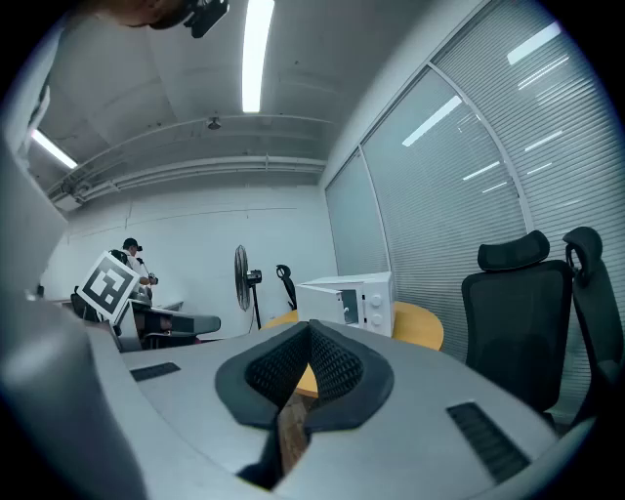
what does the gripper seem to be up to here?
maybe approaching the white appliance
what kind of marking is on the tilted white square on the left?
a blocky black and white marker pattern
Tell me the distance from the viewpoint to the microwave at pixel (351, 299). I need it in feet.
2.3 feet
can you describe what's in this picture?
it's a fisheye view of an office-like room, with a dark gripper at the front. there's a white appliance with knobs on a yellow table, a black fan, and some black mesh chairs by a wall of glass panels. someone in a dark cap is over on the left, and long lights run across the ceiling.
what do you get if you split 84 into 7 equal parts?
each part is 12.
